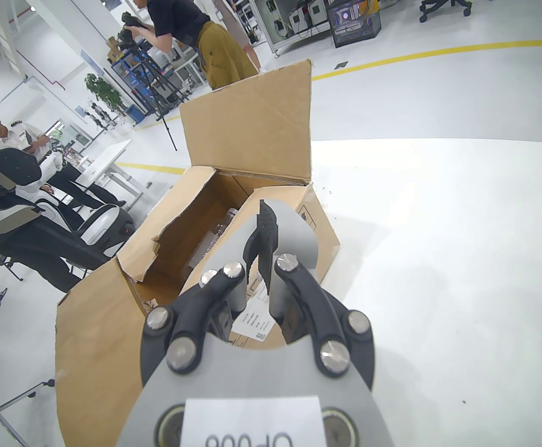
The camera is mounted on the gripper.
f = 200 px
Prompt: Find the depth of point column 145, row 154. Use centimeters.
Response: 366.3 cm

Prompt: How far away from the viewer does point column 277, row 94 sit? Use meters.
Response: 0.225 m

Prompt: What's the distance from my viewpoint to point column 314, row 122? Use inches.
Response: 67.2 in

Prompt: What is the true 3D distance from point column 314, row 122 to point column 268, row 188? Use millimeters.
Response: 1663 mm

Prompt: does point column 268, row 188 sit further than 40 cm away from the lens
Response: nope

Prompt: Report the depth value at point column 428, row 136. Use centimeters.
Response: 109.1 cm

